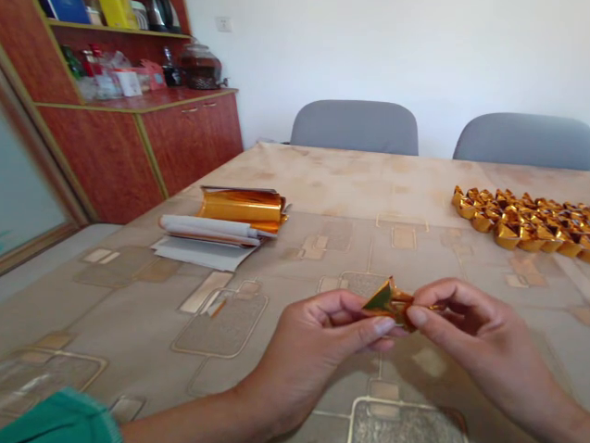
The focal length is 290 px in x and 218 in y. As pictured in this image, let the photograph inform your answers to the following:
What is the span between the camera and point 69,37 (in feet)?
3.826

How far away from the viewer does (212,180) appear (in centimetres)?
66.7

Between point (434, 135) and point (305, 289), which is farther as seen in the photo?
point (434, 135)

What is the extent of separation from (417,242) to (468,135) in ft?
1.874

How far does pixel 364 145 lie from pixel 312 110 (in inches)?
8.88

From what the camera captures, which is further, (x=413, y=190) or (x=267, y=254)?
(x=413, y=190)

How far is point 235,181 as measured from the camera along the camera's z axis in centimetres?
64.8

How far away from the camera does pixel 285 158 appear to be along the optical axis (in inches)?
29.89

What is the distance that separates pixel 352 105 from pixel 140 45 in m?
1.287

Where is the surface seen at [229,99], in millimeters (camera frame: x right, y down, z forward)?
(-402, -973, 1718)

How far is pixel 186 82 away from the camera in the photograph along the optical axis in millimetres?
1656

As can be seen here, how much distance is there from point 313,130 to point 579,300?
0.801 m

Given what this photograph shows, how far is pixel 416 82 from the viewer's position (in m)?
1.254

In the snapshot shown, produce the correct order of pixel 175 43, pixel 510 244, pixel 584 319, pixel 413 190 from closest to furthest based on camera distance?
pixel 584 319 → pixel 510 244 → pixel 413 190 → pixel 175 43

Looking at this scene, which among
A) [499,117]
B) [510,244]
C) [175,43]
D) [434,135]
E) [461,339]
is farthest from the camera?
[175,43]

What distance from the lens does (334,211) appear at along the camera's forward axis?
20.78 inches

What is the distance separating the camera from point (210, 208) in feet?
1.701

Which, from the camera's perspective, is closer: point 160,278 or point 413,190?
point 160,278

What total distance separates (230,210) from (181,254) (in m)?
0.108

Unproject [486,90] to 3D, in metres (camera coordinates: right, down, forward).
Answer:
(0.969, -0.879, 1.196)

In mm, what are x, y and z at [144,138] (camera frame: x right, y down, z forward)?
(-594, -449, 1257)

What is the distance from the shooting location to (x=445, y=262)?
1.333 ft

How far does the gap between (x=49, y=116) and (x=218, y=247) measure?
4.371ft
